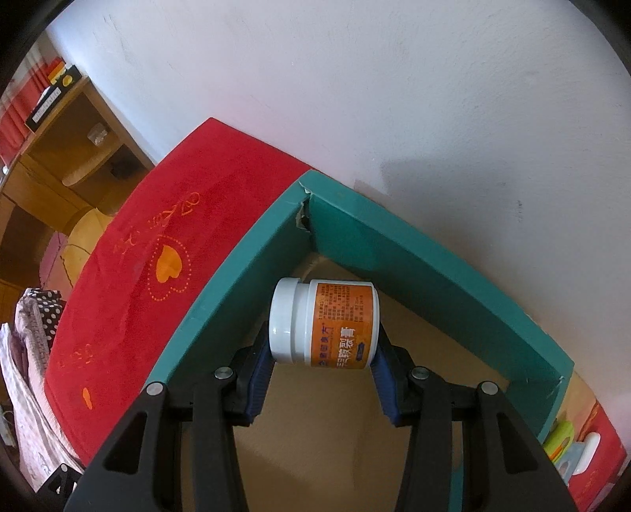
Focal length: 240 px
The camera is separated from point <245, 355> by 9.0 cm.
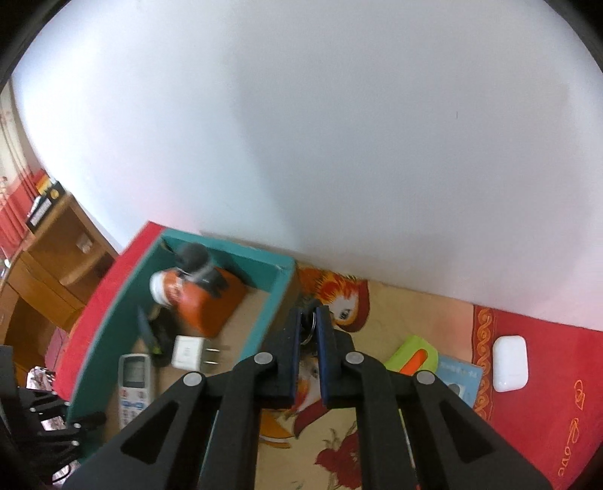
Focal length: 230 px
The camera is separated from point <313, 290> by 17.5 cm.
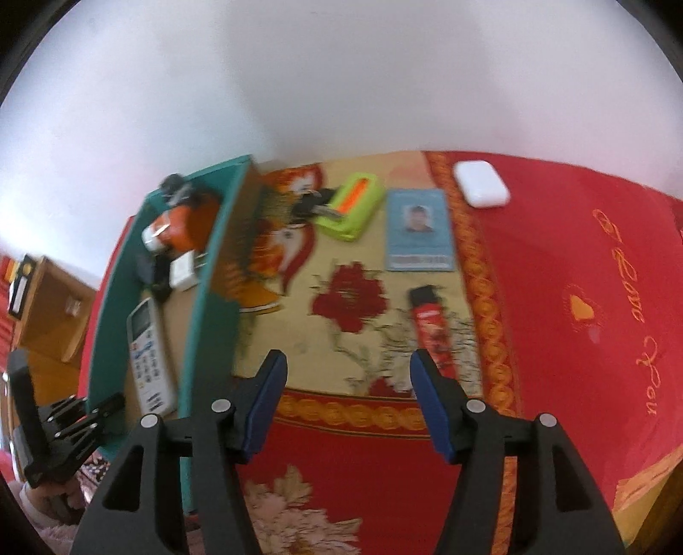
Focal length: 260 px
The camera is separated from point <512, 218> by 21.7 cm.
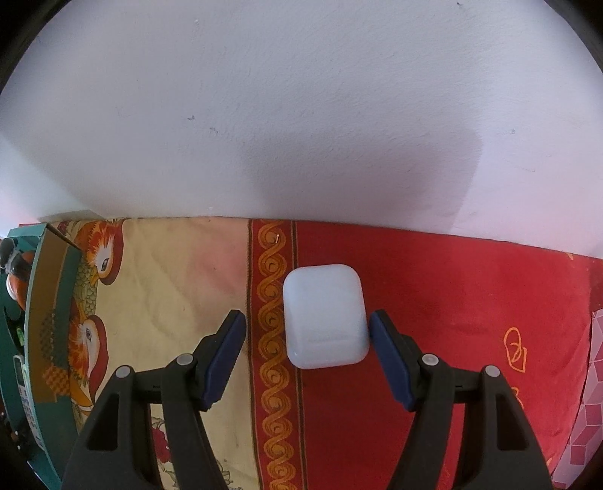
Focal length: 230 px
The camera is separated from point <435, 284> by 14.0 cm.
